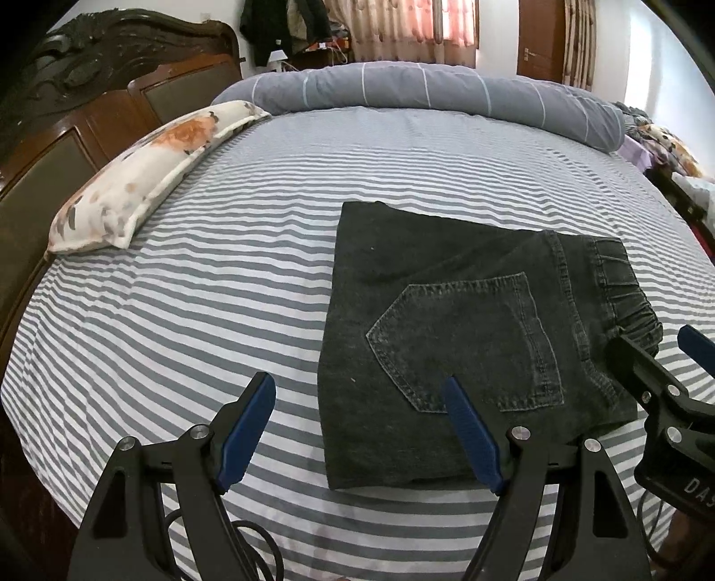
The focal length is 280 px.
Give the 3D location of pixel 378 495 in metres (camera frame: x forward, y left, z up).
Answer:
(0.128, -0.011, -0.110)

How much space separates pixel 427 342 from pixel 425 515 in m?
0.114

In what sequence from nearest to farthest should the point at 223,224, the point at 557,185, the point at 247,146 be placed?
the point at 223,224 → the point at 557,185 → the point at 247,146

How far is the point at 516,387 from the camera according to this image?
0.158 meters

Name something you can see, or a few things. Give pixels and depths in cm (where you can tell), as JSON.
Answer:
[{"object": "dark wooden headboard", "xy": [67, 116]}, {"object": "grey-and-white striped bed sheet", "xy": [224, 291], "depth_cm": 23.2}, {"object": "rolled grey duvet", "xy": [425, 90], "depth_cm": 62.0}, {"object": "floral pillow", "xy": [148, 174], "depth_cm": 31.0}, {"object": "dark grey denim pants", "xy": [452, 322], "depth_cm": 19.0}]

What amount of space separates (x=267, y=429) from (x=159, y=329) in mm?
150

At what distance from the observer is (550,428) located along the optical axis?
0.451 feet

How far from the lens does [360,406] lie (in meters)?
0.158

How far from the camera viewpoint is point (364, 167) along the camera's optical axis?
1.192ft

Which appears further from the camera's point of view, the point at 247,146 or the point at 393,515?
the point at 247,146

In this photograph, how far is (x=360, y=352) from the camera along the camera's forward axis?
7.03 inches

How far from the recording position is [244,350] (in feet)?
0.637

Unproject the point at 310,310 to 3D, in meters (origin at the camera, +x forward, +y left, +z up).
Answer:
(0.214, 0.038, -0.006)

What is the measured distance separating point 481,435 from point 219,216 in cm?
35.9

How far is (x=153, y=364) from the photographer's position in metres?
0.187

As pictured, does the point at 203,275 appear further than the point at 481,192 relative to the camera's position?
No

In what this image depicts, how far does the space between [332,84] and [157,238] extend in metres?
0.698

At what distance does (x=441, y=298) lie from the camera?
0.672ft
